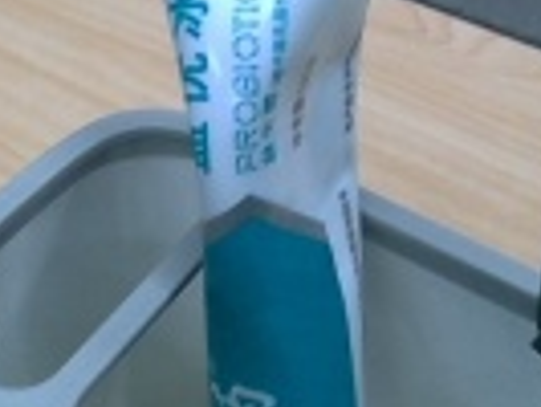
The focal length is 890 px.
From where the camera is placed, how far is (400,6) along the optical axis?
40.8cm

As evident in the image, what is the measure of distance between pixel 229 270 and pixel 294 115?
0.03 meters

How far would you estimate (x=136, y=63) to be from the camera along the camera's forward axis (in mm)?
368

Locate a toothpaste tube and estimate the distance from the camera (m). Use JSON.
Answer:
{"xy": [274, 164], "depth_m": 0.138}

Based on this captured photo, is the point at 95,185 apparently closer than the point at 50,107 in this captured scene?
Yes

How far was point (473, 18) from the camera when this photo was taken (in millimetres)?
1472

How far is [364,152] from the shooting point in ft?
1.12

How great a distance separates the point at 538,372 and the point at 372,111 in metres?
0.20

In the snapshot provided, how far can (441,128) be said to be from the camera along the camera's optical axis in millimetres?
354

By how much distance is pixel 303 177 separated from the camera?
0.478 ft

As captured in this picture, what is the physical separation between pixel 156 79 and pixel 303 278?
230 millimetres

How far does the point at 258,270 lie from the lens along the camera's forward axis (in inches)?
5.58

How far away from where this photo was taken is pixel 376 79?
0.37 metres

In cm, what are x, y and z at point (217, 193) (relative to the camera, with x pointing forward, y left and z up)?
(13.4, 0.8, 0.2)

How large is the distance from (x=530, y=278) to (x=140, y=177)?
79mm

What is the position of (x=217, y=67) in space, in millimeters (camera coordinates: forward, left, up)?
(129, 8, 20)

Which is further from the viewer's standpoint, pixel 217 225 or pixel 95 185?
pixel 95 185
